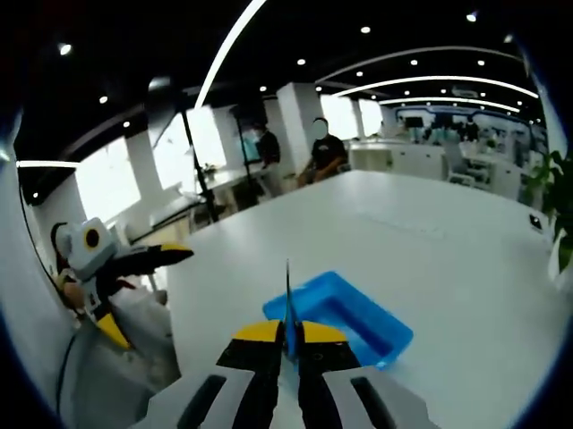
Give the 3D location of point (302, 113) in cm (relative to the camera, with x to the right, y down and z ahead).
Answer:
(27.1, -237.0, 337.3)

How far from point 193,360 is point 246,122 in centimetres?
199.1

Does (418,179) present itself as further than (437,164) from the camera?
No

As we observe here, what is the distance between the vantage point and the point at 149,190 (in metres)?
3.23

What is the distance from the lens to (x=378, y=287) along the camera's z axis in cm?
29.6

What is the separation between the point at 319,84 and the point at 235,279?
4869 mm

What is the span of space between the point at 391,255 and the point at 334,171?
203.1 centimetres

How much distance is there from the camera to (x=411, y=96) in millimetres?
3841

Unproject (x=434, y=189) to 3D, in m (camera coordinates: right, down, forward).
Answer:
(0.638, -0.175, 0.636)

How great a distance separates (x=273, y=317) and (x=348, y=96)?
6280 mm

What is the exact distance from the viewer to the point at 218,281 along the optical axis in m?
0.41

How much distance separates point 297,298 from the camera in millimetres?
268

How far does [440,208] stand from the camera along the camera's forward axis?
0.48 meters

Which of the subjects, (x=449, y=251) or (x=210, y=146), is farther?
(x=210, y=146)

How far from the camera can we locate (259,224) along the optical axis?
66.2cm

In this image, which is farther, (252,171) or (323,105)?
(323,105)

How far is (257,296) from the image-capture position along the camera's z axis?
343mm

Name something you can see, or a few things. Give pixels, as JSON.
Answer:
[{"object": "tweezers", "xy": [289, 299]}]
